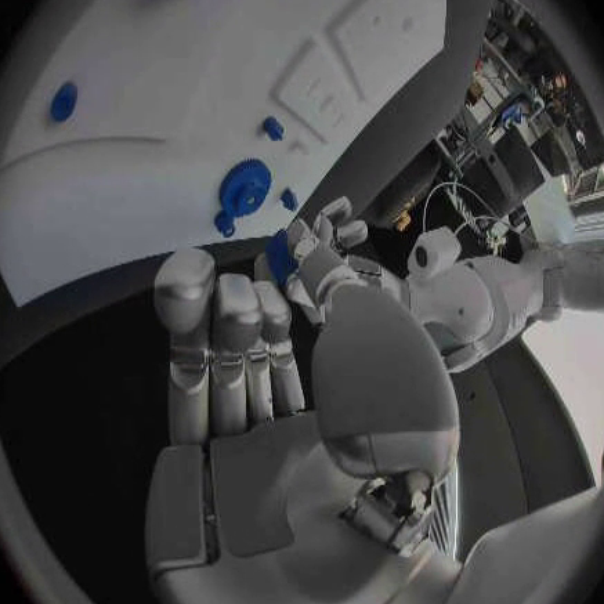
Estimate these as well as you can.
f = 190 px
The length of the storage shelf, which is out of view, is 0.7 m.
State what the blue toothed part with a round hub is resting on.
A white surface
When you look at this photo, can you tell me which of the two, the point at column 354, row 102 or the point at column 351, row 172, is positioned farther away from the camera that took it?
point at column 351, row 172
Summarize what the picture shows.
A wide-angle view shows two robotic hands near a white surface with several blue parts on it, including a gear.
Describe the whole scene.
A pale robotic hand with jointed fingers fills the foreground, and another robotic hand and arm reach in from the right. Several blue parts, including a toothed gear, lie on a white surface at the upper left. The background at the upper right is a cluttered area with equipment and cables.
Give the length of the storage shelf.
0.7 m
